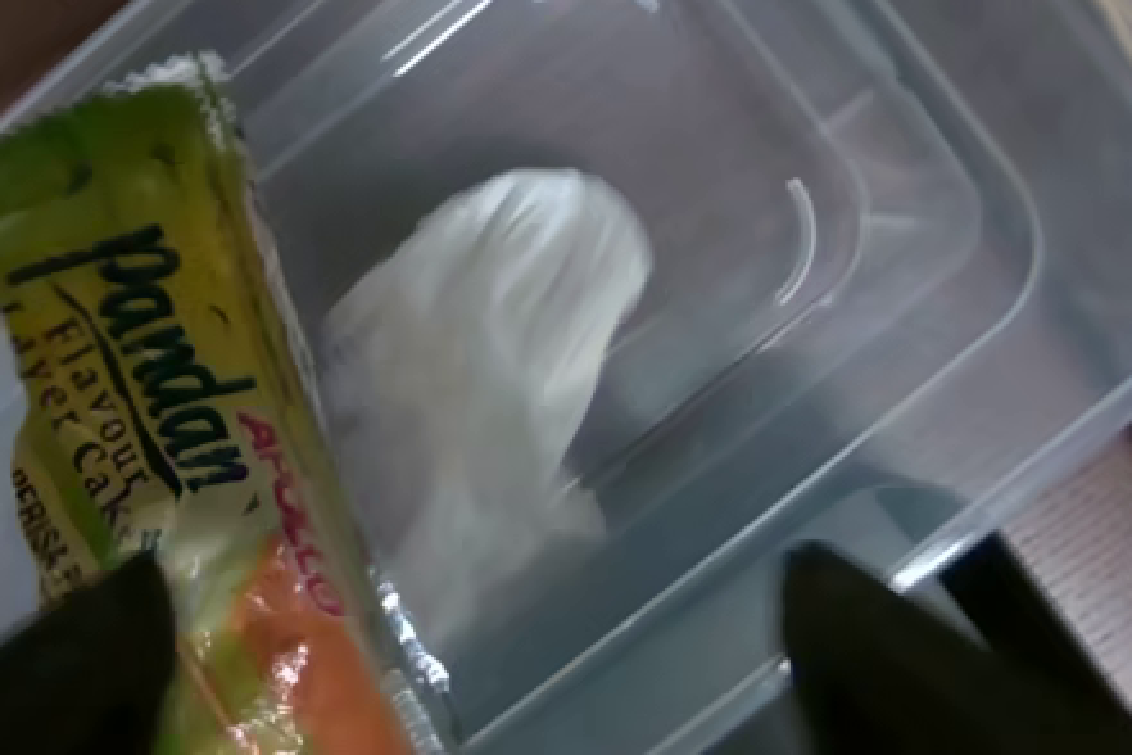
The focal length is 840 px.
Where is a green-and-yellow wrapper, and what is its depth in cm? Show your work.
Position in the image: (168, 460)
Opposite edges: (14, 483), (310, 399)
Apparent size = √((310 − 14)² + (483 − 399)²) = 308 px
Real size ≈ 4.6 cm
Distance = focal length × real size / apparent size = 840 × 4.6 / 308 = 12.5 cm
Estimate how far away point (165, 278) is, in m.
0.117
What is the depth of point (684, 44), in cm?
21.3
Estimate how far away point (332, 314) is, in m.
0.216
